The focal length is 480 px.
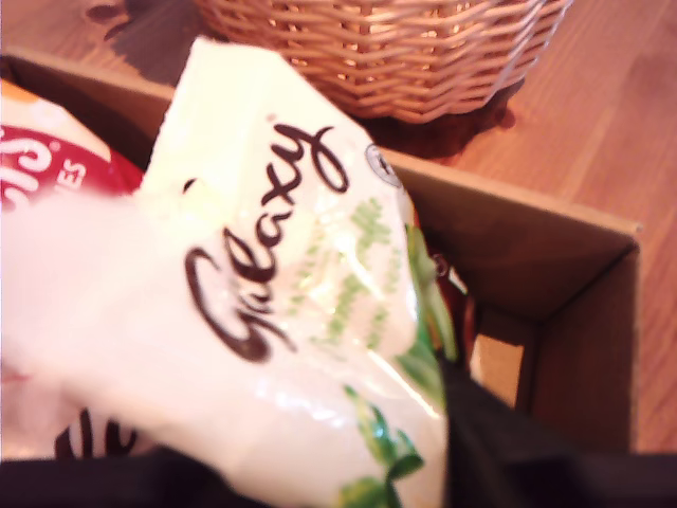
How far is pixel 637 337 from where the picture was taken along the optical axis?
0.387 ft

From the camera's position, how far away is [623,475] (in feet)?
0.176

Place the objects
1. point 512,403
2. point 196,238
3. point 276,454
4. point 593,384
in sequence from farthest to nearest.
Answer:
point 512,403 → point 593,384 → point 196,238 → point 276,454

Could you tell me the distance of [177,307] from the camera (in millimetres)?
90

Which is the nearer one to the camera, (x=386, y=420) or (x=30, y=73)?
(x=386, y=420)

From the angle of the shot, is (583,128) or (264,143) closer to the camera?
(264,143)

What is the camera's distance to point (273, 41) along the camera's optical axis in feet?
0.589

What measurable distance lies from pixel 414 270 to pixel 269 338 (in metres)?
0.042

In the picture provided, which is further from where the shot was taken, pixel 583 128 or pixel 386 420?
pixel 583 128

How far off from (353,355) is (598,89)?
226mm

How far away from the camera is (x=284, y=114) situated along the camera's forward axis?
0.406ft

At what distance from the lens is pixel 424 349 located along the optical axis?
0.108m

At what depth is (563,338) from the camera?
0.161 meters

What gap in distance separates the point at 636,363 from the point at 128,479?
4.42 inches

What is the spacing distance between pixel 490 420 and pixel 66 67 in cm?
16.1

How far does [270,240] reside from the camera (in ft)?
0.364

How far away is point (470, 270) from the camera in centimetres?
17.3

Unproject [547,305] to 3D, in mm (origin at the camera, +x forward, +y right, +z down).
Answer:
(172, 72, 16)

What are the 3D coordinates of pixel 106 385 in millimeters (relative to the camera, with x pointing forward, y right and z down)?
(78, -39, 20)

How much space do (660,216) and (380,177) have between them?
0.522ft

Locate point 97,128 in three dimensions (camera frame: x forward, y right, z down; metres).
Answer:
(0.173, -0.089, -0.047)

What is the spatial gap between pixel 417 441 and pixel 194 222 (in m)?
0.066

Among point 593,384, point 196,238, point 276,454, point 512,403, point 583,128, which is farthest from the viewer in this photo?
point 583,128
